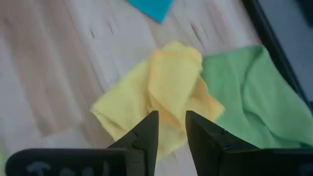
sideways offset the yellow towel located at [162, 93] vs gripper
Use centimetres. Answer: Left by 0.5 cm
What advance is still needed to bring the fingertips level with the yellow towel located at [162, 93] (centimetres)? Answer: 8.3 cm
